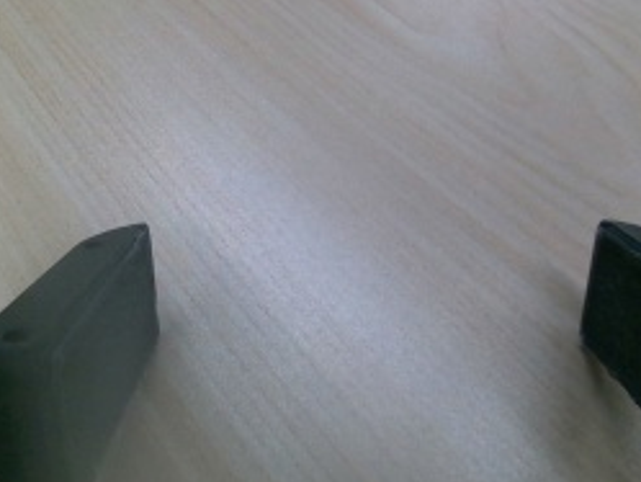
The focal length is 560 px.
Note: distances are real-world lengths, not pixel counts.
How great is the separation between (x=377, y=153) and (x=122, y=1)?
81 millimetres

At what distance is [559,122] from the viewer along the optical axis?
0.409ft

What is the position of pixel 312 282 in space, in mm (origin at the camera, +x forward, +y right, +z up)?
(107, -1, -8)

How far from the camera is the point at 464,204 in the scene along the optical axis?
4.53 inches

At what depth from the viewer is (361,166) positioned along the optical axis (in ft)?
0.392

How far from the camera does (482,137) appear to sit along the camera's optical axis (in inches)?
4.83

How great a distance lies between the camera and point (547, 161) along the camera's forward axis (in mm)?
120

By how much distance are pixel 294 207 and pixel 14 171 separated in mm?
62

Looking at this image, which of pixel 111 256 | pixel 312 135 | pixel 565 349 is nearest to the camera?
pixel 111 256

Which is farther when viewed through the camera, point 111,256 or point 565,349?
point 565,349

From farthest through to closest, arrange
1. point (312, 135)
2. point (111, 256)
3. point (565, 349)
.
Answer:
point (312, 135) → point (565, 349) → point (111, 256)

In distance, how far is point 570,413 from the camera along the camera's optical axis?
96mm

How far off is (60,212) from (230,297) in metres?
0.041

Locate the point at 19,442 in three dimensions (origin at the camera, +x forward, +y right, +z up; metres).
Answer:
(0.062, -0.033, -0.022)

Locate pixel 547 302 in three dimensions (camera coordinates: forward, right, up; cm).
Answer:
(10.5, 4.2, -1.2)

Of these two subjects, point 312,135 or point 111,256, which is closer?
point 111,256

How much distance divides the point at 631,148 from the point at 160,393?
0.358 feet

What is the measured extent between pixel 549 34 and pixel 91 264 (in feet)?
0.394

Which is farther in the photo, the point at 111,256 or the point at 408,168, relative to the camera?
the point at 408,168

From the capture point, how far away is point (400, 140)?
0.123 m

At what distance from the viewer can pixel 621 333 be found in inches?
3.16

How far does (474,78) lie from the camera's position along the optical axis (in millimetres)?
131

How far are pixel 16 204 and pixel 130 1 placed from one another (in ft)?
0.208
